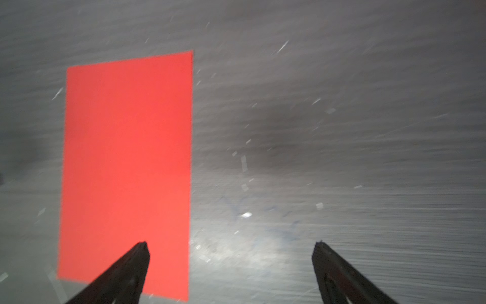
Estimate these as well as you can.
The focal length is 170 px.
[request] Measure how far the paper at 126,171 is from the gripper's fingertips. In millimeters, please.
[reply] About 206 mm straight-line.
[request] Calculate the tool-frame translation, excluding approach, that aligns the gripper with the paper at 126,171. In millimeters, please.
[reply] The gripper should go 150 mm left and 38 mm down.
